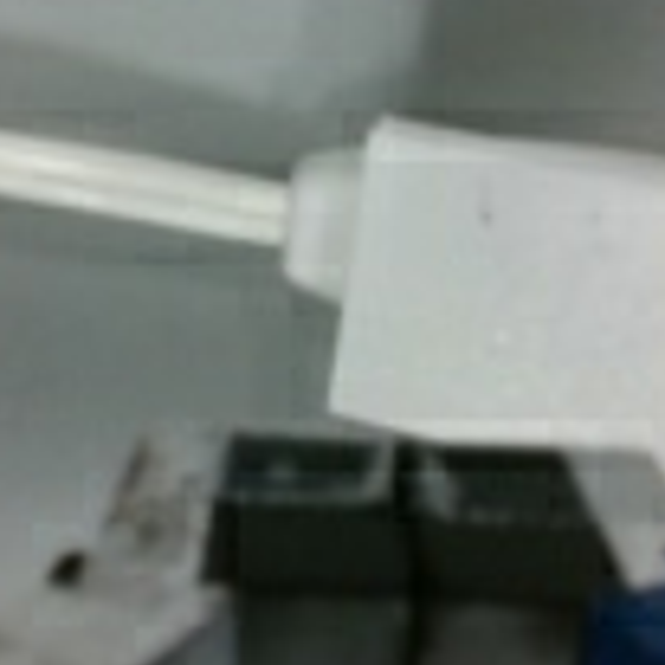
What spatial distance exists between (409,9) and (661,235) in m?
0.036

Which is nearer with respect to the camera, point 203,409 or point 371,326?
point 371,326

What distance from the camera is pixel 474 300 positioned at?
0.089 meters

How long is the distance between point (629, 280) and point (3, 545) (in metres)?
0.093

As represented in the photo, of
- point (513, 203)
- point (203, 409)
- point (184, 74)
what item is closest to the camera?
point (513, 203)

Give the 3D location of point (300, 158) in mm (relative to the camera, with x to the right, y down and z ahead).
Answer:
(-4, -19, 109)

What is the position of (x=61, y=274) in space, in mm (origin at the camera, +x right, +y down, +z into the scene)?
(-33, -7, 119)

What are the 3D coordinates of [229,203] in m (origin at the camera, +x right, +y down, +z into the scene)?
(-0.011, -0.014, 0.103)

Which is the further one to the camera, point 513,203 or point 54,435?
point 54,435

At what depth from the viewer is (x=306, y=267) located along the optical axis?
103mm

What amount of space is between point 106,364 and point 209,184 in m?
0.033

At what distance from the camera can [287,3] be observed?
0.102m

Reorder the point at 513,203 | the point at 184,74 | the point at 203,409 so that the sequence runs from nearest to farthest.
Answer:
the point at 513,203
the point at 184,74
the point at 203,409

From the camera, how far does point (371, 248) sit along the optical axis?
0.092m

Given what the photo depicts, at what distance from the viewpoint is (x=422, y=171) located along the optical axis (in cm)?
8.8

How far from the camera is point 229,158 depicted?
110 mm

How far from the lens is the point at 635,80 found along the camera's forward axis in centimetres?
10.4

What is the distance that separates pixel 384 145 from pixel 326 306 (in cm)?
3.4

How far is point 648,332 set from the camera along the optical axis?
90 mm

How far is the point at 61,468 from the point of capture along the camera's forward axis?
0.428ft

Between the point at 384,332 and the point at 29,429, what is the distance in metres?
0.058
